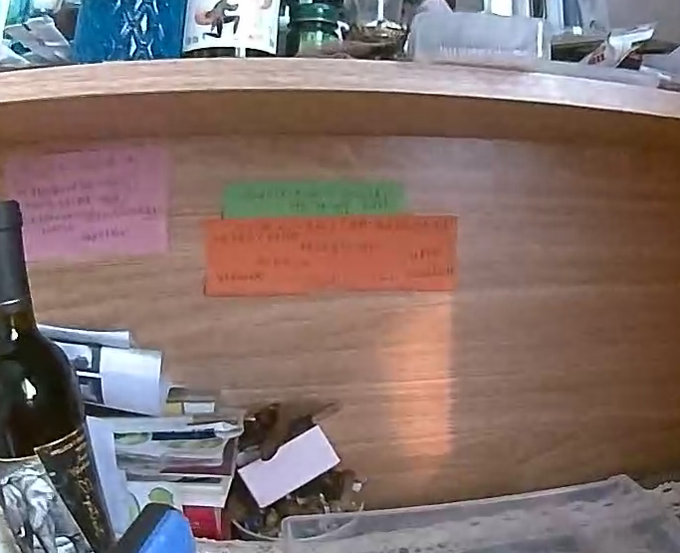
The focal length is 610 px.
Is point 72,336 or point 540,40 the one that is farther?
point 72,336

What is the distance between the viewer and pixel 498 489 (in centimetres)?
53.5

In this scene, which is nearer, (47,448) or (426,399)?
(47,448)

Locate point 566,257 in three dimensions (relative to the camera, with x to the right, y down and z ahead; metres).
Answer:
(0.199, -0.019, 0.514)

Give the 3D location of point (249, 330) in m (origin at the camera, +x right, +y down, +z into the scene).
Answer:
(-0.074, 0.042, 0.492)

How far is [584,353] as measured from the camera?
52.8 cm

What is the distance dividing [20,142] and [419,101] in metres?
0.33

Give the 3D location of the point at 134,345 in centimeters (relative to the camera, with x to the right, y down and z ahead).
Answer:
(-17.0, 5.3, 48.1)

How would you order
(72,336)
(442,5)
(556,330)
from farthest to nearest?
(556,330) → (442,5) → (72,336)

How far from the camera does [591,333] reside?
1.725ft

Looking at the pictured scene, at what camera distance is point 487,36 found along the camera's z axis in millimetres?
253

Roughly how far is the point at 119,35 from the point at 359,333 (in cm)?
30.8

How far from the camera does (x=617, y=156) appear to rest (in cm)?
50.6

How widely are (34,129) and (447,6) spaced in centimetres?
28.5

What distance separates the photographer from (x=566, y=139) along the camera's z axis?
0.48 m

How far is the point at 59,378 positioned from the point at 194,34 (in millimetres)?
193

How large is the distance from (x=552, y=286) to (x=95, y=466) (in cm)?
39.5

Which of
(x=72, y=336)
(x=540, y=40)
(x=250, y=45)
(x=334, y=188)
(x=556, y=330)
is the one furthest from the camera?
(x=556, y=330)

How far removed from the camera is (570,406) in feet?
1.75

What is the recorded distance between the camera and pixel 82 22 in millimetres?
284

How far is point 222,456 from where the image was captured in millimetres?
398

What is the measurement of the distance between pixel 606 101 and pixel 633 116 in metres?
0.03

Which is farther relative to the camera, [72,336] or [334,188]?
[334,188]
